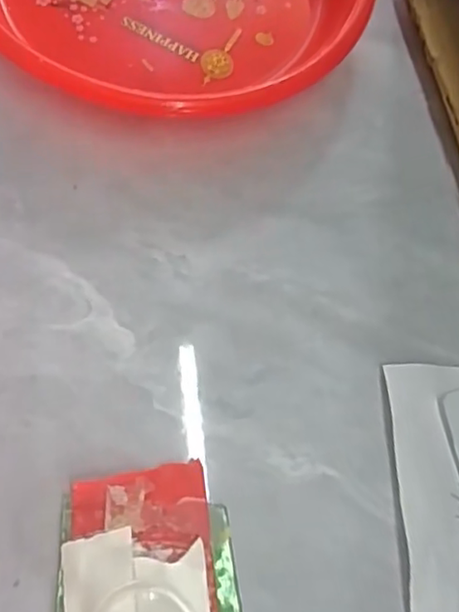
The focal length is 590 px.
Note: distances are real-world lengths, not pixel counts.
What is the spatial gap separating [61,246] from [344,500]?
142 millimetres

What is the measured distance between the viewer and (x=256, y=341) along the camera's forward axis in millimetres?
240

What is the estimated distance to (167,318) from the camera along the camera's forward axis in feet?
0.77

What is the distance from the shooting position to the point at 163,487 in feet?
0.71

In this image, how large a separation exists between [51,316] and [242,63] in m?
0.15

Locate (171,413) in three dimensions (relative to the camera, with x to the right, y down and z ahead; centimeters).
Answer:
(-2.3, 3.8, 22.9)

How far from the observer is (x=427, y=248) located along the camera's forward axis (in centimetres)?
26.6

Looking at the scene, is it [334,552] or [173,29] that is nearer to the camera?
[334,552]

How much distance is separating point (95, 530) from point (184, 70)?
0.19 m

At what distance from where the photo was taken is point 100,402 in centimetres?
22.4

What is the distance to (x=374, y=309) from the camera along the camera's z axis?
0.25 m

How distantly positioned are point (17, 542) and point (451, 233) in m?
0.21

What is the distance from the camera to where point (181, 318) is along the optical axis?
0.775 ft

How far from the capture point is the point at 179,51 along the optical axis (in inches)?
10.25

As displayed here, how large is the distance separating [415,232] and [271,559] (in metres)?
0.14

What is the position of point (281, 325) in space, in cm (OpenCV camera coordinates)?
(1.9, 0.6, 24.4)

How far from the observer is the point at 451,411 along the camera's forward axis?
9.70 inches

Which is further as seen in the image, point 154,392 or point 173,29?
point 173,29

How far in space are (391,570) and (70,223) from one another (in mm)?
172

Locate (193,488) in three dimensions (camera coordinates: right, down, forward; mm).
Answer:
(-14, 62, 220)

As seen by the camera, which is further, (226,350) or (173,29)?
(173,29)
